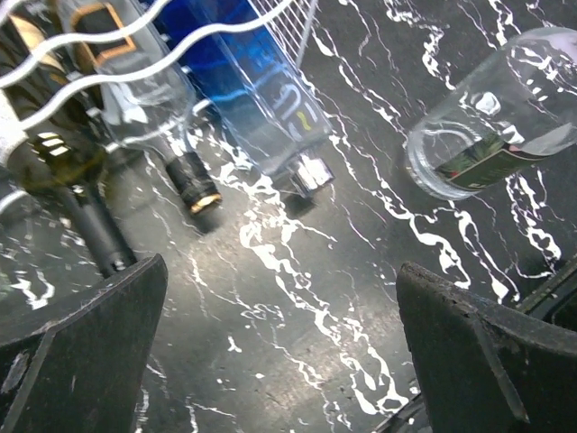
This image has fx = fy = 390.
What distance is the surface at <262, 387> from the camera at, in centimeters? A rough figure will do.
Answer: 33 cm or so.
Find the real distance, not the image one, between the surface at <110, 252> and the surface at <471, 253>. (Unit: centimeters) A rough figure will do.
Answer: Somewhere around 34 cm.
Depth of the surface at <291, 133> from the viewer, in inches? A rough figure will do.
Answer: Close to 12 in.
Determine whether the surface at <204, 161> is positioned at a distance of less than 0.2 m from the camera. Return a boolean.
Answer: False
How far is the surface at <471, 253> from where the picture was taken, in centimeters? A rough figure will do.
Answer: The camera is 40 cm from the surface at <471, 253>.
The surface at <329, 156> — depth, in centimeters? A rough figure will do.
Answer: Depth: 40 cm.
